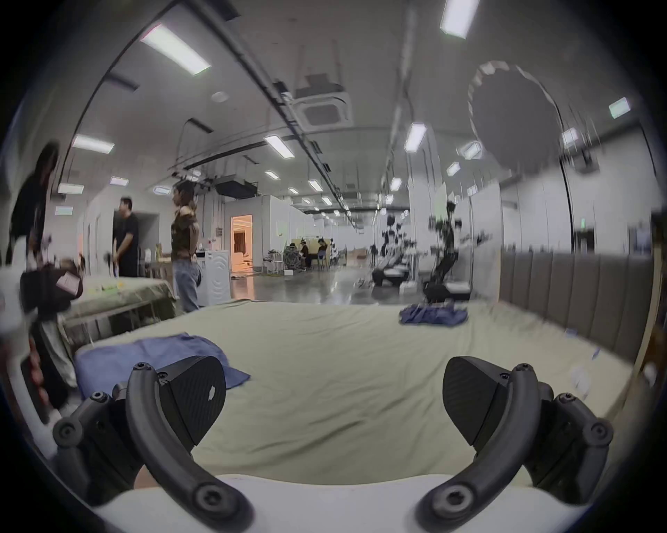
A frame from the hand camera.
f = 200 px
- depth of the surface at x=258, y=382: 43 cm.
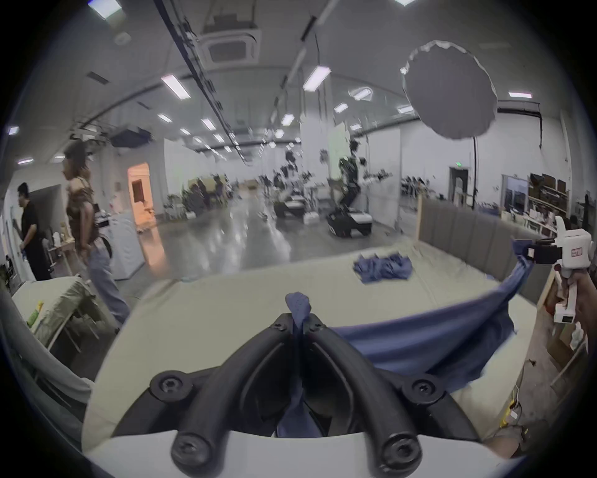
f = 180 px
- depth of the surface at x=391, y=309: 62 cm.
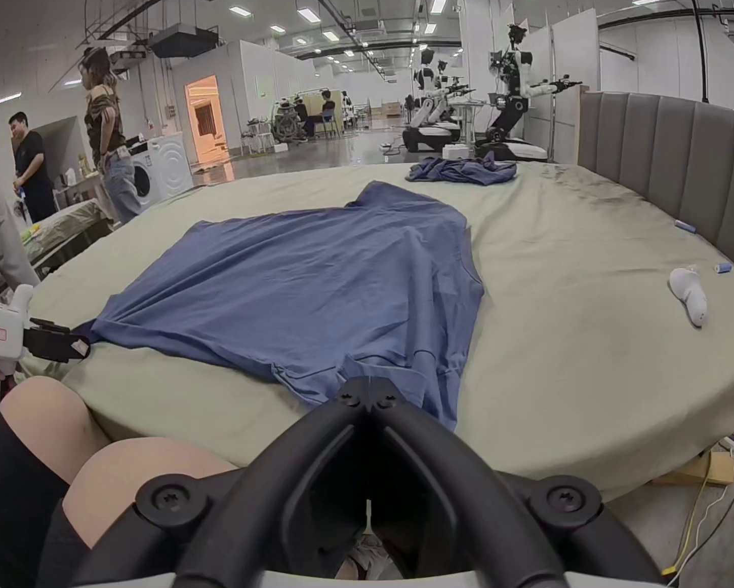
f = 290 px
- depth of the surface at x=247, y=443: 22 cm.
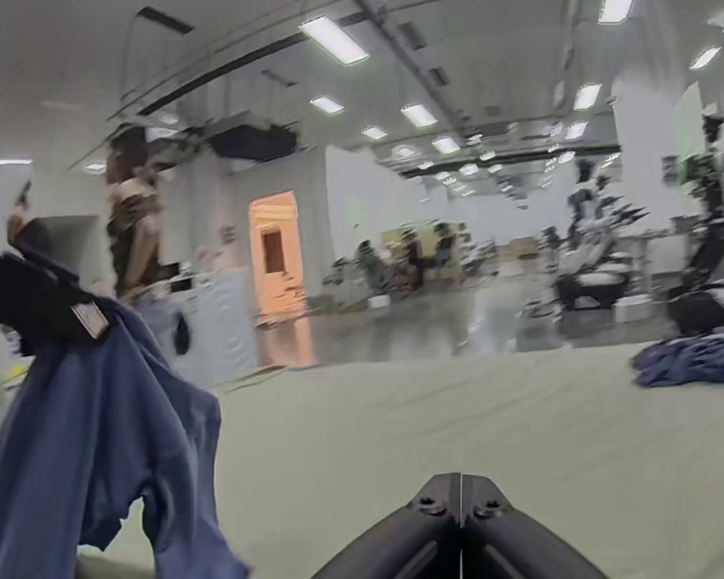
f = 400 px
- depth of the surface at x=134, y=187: 135 cm.
